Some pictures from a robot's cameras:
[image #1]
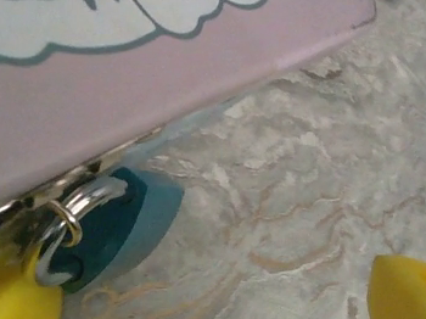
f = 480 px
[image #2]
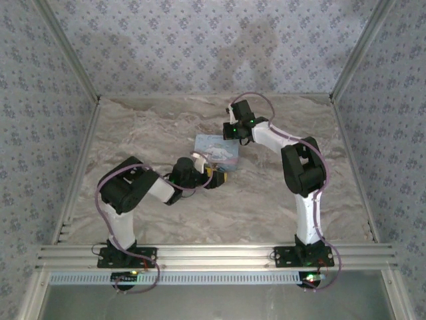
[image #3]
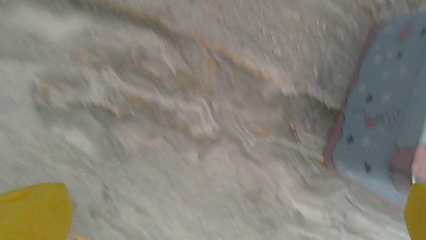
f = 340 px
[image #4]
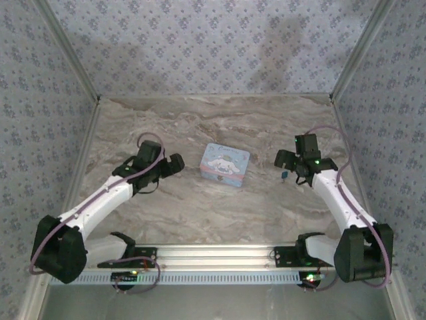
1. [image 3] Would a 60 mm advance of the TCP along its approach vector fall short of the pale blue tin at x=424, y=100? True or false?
true
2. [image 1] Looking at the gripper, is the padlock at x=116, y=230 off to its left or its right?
left
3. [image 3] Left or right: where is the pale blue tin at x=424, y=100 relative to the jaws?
right
